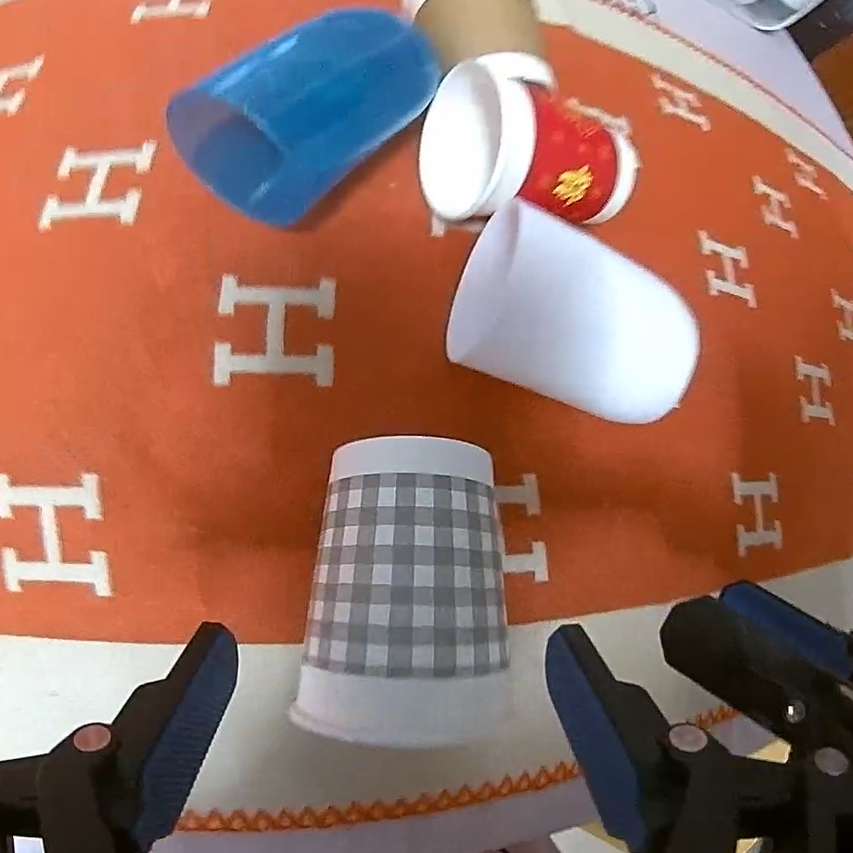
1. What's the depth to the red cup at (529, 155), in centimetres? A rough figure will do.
17 centimetres
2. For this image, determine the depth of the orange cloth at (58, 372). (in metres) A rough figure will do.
0.18 metres
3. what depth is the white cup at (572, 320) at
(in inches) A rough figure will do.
7 inches
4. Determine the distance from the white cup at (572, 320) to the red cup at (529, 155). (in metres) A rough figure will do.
0.07 metres
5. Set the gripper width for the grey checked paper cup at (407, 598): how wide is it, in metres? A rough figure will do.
0.06 metres
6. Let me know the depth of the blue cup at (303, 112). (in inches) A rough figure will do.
6 inches
